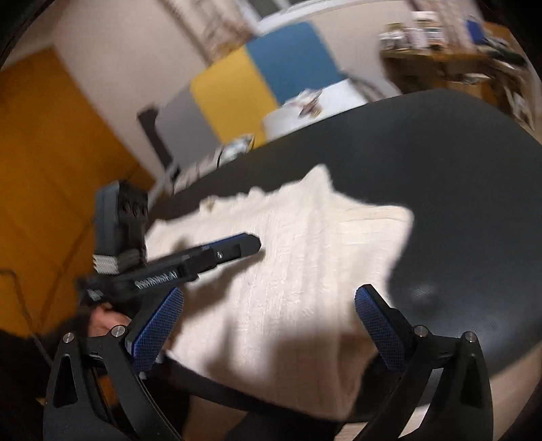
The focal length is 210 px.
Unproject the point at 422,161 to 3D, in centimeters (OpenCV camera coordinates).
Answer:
(20.9, -8.8, 21.5)

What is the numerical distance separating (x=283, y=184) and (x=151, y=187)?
1.694m

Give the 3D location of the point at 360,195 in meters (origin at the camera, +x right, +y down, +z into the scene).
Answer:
(0.117, -0.039, 0.241)

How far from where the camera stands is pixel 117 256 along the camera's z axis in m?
0.147

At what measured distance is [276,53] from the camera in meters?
0.773

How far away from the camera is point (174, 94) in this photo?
3.805 ft

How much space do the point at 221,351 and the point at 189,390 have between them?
0.082m

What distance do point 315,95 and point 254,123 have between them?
37.8 centimetres

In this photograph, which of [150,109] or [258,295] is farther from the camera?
[150,109]

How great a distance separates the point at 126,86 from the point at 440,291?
1.935 metres

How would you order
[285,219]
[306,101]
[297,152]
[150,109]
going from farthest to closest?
[150,109], [306,101], [297,152], [285,219]

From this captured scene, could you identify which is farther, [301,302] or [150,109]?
[150,109]

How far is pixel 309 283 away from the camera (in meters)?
0.177

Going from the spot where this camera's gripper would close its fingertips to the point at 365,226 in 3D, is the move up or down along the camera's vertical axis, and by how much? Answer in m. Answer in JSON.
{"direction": "up", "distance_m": 0.037}

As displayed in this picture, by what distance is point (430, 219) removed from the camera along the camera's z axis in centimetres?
16.6

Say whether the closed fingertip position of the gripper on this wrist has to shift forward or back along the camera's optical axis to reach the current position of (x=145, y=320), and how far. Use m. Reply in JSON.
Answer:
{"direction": "back", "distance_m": 0.058}

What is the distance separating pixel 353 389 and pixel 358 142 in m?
0.349

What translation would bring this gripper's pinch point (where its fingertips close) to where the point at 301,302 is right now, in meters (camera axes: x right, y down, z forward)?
(0.028, 0.028, 0.039)

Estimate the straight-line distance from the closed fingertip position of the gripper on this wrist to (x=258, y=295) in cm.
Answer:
7.3

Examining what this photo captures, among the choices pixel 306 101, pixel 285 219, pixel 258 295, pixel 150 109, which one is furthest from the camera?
pixel 150 109

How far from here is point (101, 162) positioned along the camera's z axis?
3.866ft

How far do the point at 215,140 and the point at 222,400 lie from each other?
1.206 metres

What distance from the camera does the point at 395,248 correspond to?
0.548ft

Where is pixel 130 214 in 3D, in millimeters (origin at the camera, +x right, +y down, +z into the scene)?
(-138, -13, 178)

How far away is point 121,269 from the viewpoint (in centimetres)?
14.7

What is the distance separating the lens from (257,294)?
19.8 cm

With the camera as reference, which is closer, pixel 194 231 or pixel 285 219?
pixel 285 219
